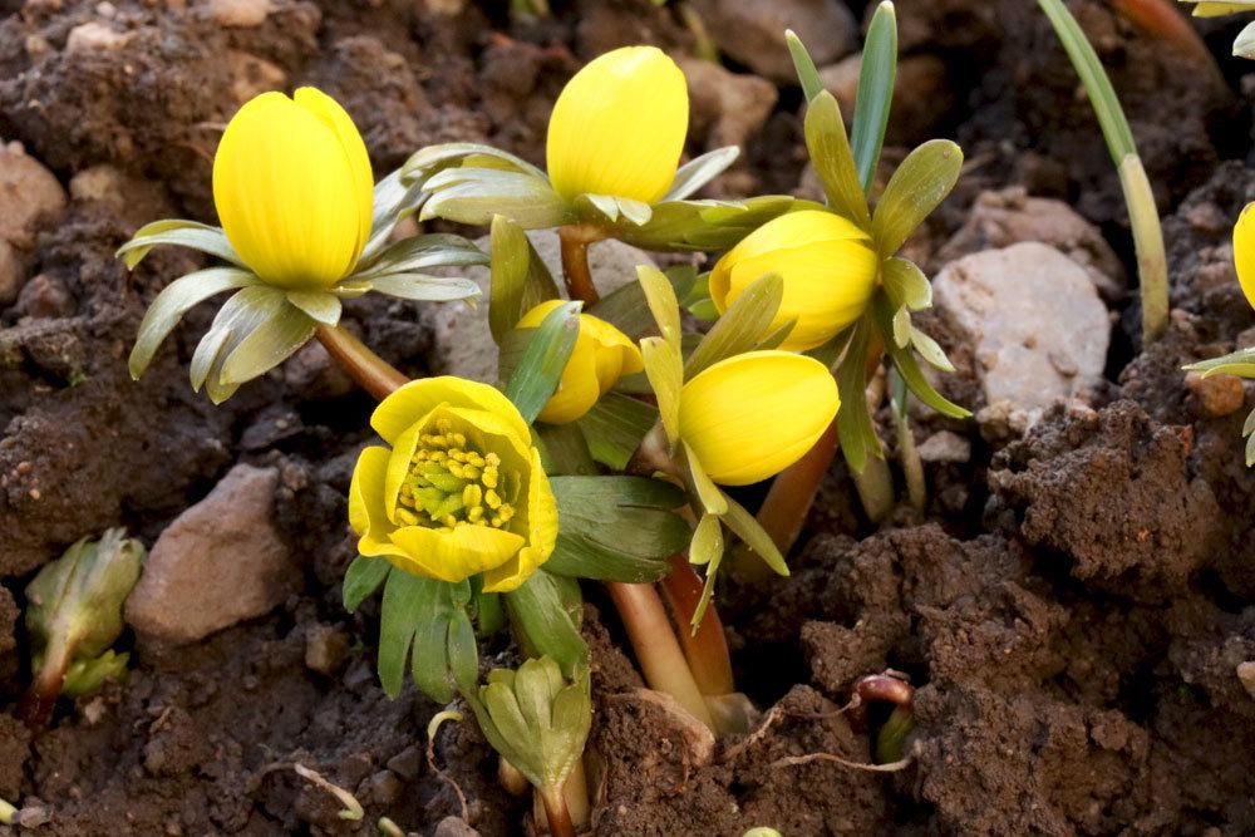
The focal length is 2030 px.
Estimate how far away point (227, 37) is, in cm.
30.6
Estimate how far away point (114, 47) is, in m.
0.291
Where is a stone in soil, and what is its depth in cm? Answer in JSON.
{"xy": [215, 564], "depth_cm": 26.6}
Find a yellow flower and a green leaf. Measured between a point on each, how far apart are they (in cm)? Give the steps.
Yellow flower: pixel (454, 487), depth ≈ 21.7 cm
Green leaf: pixel (495, 198), depth ≈ 23.4 cm
Gap in the image plane ≈ 3.3 cm
Depth gap = 23.4 − 21.7 = 1.7 cm
Straight-line distance = √(gap in the image plane² + depth gap²) = √(3.3² + 1.7²) = 3.7 cm
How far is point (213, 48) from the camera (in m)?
0.301
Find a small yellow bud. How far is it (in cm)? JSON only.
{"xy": [294, 190], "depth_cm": 22.5}
